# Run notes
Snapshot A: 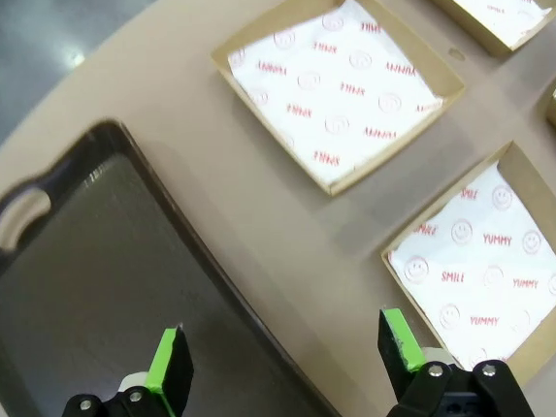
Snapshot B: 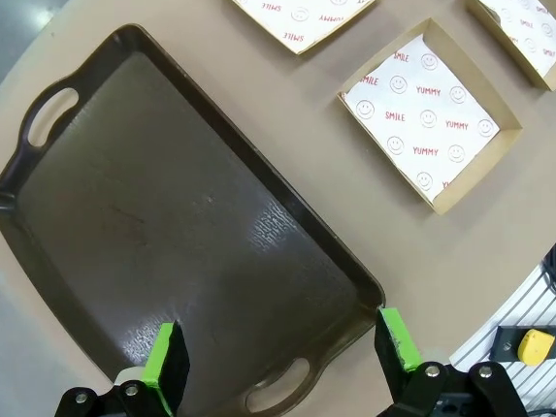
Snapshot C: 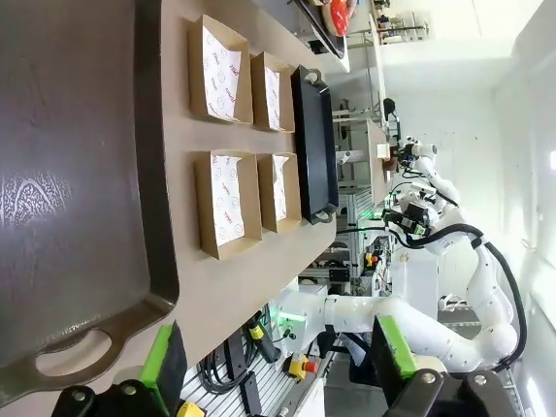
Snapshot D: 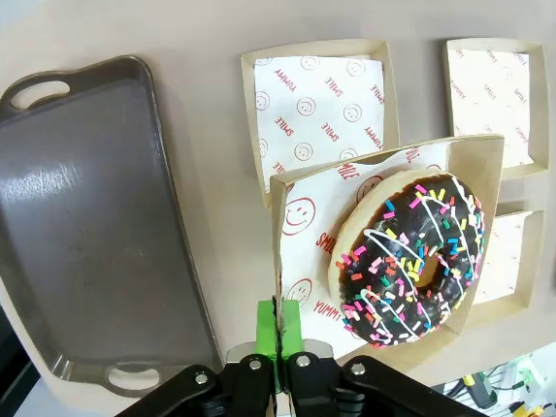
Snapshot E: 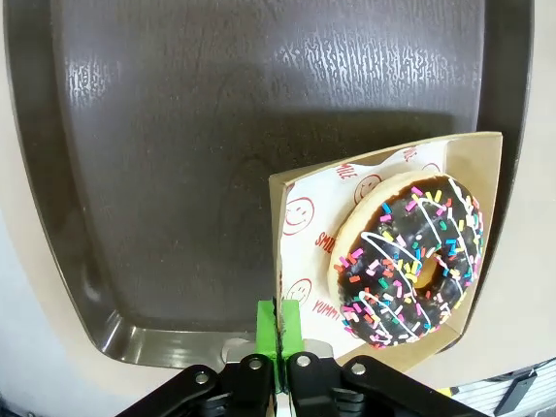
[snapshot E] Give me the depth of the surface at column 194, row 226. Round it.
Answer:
Roughly 21 centimetres
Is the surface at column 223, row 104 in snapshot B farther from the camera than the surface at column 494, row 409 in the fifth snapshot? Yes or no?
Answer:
No
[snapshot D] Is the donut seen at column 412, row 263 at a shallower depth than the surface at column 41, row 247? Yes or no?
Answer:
Yes
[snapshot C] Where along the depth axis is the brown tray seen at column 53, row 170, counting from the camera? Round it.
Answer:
Roughly 26 centimetres
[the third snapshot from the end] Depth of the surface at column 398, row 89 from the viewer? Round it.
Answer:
Roughly 413 centimetres
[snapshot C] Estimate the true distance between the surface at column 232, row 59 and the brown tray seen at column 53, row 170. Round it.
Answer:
Roughly 38 centimetres
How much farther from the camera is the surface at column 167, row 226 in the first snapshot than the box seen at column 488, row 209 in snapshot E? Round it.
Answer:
9 centimetres
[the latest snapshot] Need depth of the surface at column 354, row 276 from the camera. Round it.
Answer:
Roughly 14 centimetres
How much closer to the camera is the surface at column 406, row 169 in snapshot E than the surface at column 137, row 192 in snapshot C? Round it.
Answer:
20 centimetres
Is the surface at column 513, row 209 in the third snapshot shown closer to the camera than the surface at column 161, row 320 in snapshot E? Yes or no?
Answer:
No
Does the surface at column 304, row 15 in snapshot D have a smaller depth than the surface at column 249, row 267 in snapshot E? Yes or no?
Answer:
No
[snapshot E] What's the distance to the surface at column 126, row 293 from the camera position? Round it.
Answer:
Roughly 24 centimetres
